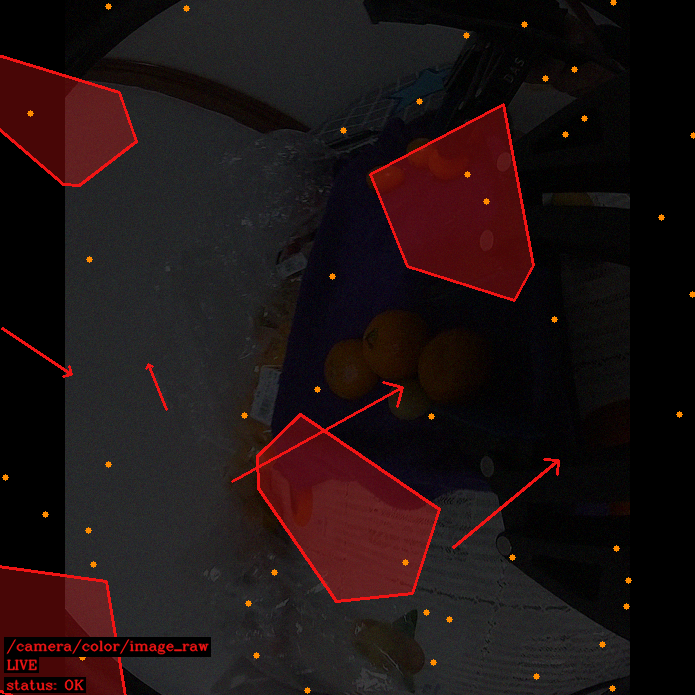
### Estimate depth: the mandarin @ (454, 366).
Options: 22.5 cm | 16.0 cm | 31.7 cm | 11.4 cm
11.4 cm

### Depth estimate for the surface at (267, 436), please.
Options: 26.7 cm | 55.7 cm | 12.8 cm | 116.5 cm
26.7 cm

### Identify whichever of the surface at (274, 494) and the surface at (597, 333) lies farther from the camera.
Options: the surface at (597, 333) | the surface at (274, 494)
the surface at (274, 494)

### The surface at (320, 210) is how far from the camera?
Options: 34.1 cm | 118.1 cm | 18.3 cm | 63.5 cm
34.1 cm

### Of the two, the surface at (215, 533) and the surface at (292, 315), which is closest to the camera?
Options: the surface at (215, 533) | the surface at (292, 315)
the surface at (215, 533)

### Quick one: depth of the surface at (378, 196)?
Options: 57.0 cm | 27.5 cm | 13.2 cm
27.5 cm

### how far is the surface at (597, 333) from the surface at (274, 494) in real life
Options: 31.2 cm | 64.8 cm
31.2 cm

